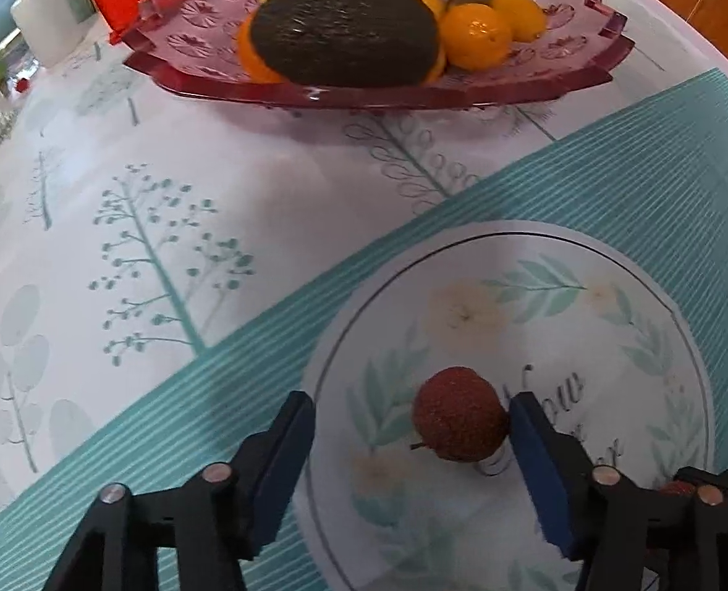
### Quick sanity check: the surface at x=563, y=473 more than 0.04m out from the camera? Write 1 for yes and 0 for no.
1

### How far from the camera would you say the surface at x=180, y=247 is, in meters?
0.162m.

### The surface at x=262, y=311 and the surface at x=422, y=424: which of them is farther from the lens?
The surface at x=262, y=311.

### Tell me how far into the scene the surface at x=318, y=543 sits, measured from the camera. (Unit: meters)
0.119m.

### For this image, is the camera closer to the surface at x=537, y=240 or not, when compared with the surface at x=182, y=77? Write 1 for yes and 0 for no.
0

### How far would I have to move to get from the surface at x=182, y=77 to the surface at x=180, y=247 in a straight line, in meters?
0.080m.

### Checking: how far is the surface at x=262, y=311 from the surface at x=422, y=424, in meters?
0.078m.

